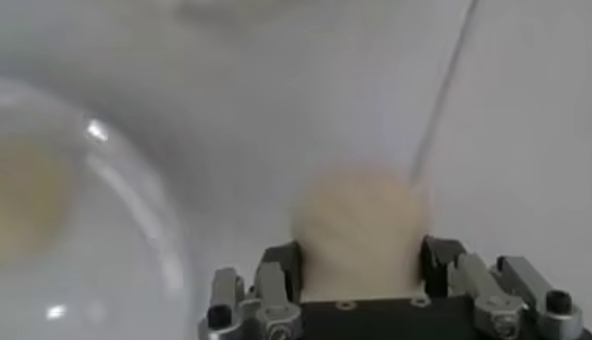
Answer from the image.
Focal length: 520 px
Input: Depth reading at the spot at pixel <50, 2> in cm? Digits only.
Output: 40.7
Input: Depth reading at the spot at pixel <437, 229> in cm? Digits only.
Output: 58.9
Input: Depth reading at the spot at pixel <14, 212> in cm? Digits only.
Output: 39.3
